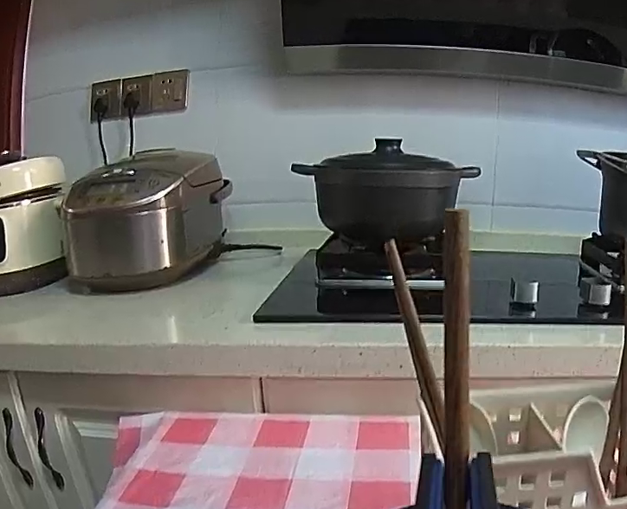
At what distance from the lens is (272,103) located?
1134 millimetres

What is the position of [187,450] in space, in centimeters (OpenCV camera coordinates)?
(-14.6, 20.4, 54.8)

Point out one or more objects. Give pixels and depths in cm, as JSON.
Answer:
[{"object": "red-and-white checkered cloth", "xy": [252, 490], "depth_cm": 46.7}, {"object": "rice cooker", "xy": [148, 222], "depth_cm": 82.7}, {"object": "kitchen counter", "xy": [113, 325], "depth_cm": 68.7}, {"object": "white appliance", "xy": [9, 226], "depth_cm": 87.4}, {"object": "brown wooden chopstick", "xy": [457, 325], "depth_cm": 11.7}, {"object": "cream slotted utensil basket", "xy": [581, 507], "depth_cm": 24.5}]

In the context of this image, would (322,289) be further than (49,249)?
No

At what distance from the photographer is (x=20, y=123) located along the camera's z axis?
48.09 inches

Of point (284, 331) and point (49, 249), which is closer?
point (284, 331)

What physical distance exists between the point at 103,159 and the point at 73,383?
700 millimetres

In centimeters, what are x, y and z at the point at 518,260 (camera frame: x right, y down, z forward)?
(37.9, 0.6, 94.7)

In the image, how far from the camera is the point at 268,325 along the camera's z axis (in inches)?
25.28

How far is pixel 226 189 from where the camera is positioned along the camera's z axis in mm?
1023

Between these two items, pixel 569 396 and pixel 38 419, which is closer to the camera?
pixel 569 396

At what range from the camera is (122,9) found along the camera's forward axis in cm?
114.4

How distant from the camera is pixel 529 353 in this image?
0.539 metres

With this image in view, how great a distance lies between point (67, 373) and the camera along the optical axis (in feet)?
2.116

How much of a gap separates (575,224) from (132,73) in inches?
42.40

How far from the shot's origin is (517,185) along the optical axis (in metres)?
1.087

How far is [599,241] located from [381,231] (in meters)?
0.399

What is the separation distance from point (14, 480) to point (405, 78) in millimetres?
1048
